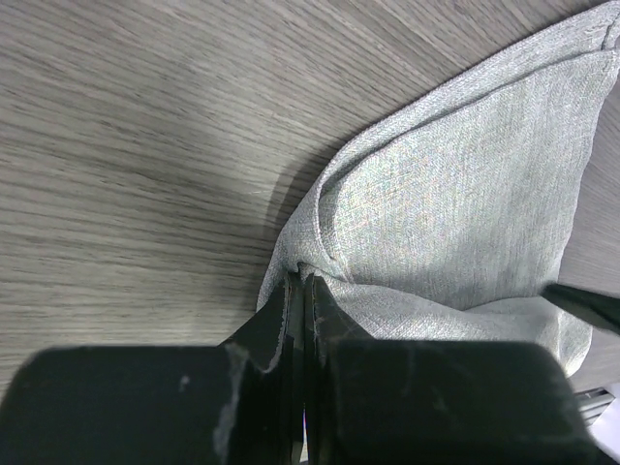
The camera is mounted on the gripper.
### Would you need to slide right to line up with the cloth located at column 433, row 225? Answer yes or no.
yes

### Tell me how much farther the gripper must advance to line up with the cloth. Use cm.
3.7

